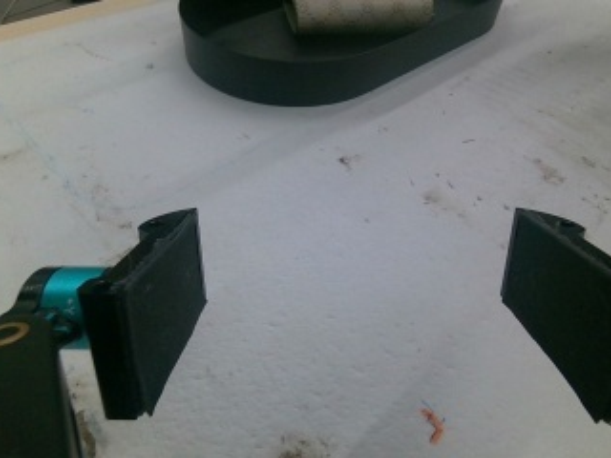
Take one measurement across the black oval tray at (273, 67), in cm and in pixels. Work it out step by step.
Actual size ≈ 19.1 cm
Edges: (186, 52), (445, 52)
Apparent size = 445 - 186 = 259 px
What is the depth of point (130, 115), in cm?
24.3
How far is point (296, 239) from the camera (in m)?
0.190
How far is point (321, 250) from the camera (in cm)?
18.7
